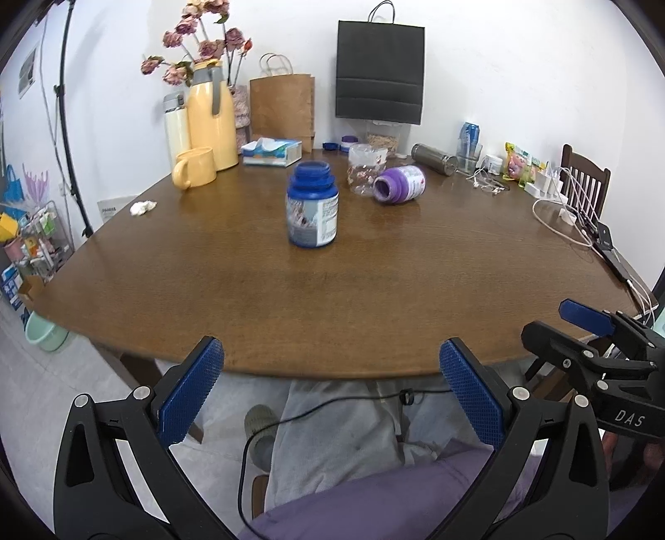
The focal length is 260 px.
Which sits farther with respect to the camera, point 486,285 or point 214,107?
point 214,107

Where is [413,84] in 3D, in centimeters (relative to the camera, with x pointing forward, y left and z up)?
(58.1, -24.0, 52.7)

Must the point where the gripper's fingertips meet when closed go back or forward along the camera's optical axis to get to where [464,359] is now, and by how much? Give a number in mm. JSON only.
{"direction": "back", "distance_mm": 44}

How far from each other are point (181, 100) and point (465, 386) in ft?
2.456

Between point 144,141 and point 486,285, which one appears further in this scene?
point 144,141

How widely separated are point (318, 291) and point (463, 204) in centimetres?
44.6

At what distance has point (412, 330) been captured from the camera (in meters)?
0.252

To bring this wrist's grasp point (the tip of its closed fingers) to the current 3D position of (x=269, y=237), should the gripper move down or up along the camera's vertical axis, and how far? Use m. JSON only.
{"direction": "up", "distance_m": 0.078}

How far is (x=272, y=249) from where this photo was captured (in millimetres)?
357

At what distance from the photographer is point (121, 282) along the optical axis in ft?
0.907

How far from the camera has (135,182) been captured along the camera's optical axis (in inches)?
35.47

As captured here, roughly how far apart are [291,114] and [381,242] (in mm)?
607

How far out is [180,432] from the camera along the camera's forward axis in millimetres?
60

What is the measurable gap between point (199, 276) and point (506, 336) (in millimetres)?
382

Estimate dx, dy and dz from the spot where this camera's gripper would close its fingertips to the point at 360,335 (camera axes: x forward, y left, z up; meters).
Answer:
(0.114, -0.029, -0.033)

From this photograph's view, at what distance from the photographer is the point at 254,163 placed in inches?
26.39

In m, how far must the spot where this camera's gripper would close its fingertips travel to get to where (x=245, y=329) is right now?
0.143

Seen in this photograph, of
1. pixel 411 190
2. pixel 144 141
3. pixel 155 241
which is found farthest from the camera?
pixel 144 141

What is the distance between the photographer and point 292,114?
725mm

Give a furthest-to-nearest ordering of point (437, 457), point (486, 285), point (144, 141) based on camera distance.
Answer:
point (144, 141) → point (486, 285) → point (437, 457)

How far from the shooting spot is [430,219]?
458 mm

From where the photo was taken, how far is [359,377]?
0.207 m

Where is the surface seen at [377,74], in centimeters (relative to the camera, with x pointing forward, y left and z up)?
(58.3, -13.4, 55.8)

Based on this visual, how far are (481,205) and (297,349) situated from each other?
0.564 m

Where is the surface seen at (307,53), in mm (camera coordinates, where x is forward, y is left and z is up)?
(632, 79, 708)

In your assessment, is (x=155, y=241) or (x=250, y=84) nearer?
(x=155, y=241)

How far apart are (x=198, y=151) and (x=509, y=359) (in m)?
0.744
